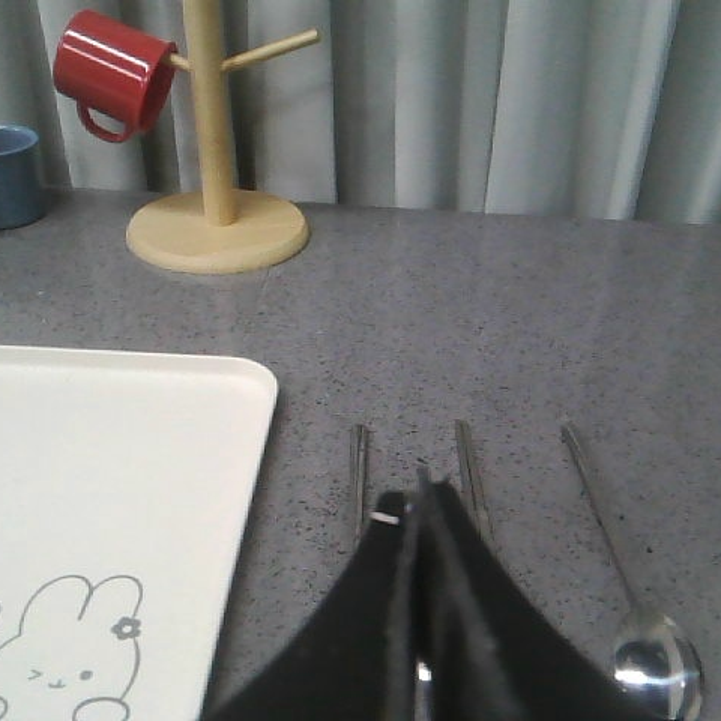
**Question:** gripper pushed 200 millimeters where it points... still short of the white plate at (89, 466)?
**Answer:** Yes.

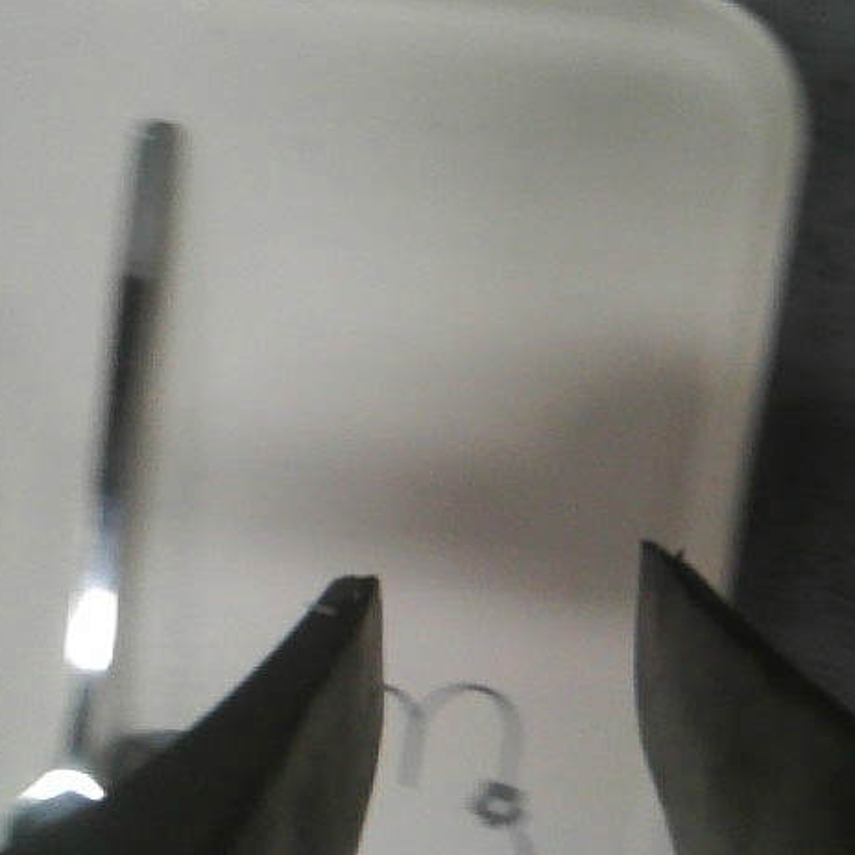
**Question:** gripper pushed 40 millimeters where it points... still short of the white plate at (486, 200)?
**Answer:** Yes.

